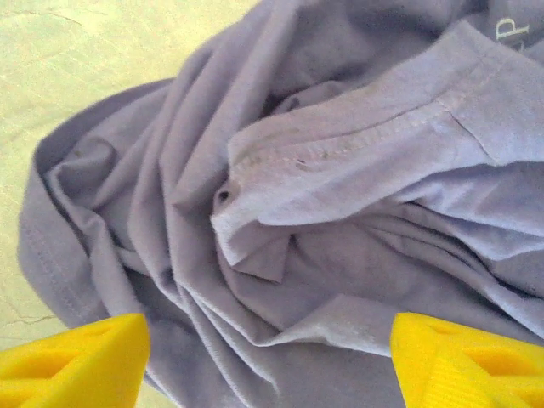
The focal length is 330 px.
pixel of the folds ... column 280, row 212
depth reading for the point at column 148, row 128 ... 19.9 cm
